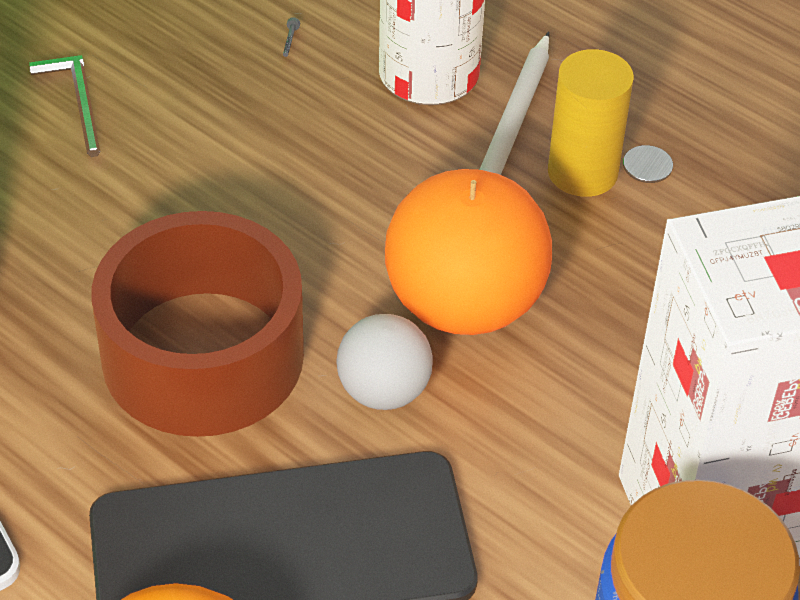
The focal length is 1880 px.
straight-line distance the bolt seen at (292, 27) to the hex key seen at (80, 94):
121 millimetres
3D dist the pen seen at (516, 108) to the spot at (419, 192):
134 millimetres
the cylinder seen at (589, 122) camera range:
898 millimetres
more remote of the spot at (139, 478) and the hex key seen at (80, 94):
the hex key seen at (80, 94)
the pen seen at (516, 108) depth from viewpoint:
961 millimetres
